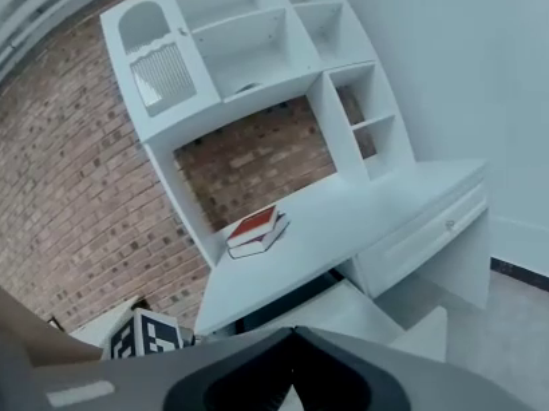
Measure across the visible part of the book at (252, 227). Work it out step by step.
Actual span ≈ 19.2 cm
Edge pixels: (226, 240), (278, 215)
Span in pixels = √((278 − 226)² + (240 − 215)²) = 58 px
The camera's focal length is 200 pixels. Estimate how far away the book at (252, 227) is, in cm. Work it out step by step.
Depth = focal length × actual span / span in pixels = 200 × 19.2 / 58 = 66.2 cm
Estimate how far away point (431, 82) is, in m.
0.748
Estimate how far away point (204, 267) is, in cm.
98.0
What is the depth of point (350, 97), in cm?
97.1
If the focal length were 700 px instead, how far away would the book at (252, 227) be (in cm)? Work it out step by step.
Depth = focal length × actual span / span in pixels = 700 × 19.2 / 58 = 231.7 cm
